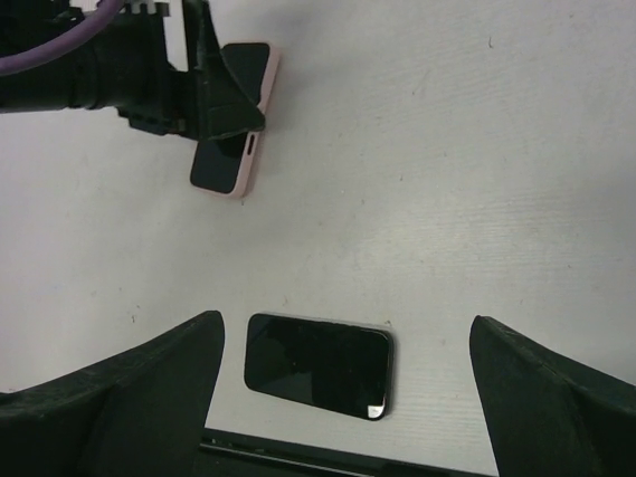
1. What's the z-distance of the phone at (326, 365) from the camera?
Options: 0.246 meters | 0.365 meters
0.365 meters
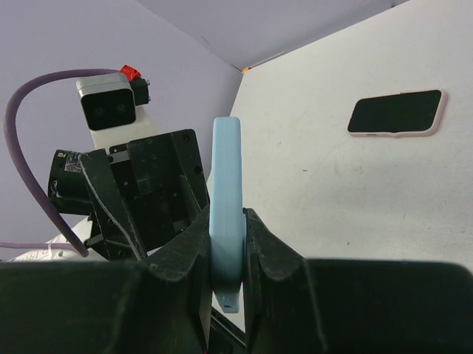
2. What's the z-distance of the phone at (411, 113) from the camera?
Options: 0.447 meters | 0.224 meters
0.447 meters
